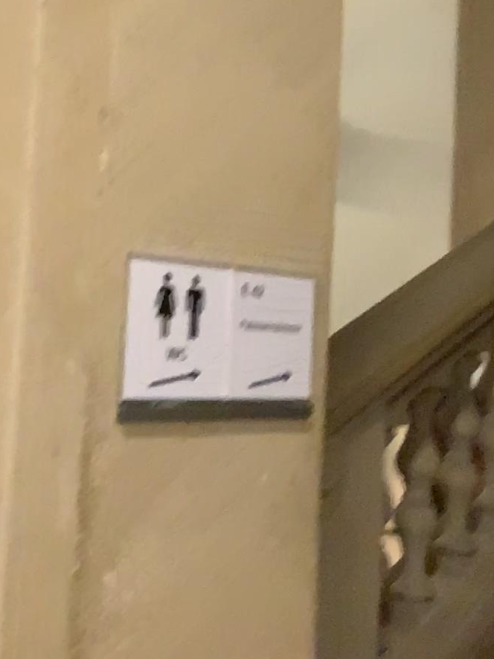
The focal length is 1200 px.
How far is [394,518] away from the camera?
3028 millimetres

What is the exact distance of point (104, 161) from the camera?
1720 mm

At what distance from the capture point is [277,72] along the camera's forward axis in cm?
198

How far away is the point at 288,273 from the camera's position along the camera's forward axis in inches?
78.9

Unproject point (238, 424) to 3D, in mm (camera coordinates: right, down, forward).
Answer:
(-14, 148, 1915)

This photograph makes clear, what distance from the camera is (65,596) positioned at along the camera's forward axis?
1.70m

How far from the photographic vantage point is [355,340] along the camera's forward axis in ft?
9.86

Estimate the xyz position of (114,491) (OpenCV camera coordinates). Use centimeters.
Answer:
(-19, 23, 174)

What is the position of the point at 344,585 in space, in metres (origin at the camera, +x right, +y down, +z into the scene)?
(0.22, 0.57, 2.74)

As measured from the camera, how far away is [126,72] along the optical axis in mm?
1732

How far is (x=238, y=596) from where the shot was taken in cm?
194

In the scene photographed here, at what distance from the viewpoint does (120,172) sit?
68.3 inches
